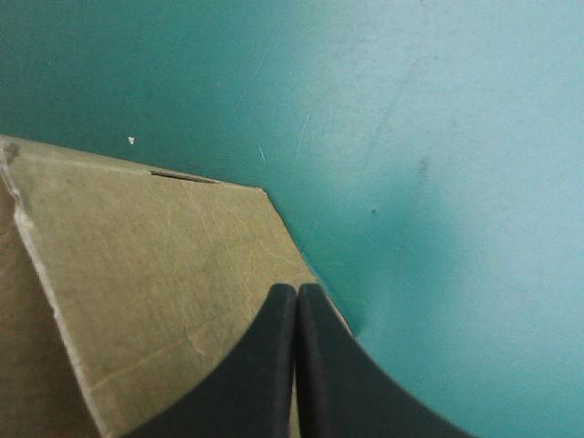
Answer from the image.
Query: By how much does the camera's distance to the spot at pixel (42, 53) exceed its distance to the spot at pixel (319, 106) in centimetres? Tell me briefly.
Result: 4.3 cm more distance.
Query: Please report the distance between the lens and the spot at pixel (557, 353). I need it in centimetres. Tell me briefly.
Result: Its depth is about 23.3 cm.
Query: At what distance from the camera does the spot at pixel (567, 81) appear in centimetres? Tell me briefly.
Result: About 22.7 cm.
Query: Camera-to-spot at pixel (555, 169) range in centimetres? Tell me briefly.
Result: It's roughly 23.1 cm from the lens.
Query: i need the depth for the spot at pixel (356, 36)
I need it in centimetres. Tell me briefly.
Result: 25.3 cm or so.
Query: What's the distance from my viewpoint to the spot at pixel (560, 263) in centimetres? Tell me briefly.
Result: Approximately 23.2 cm.
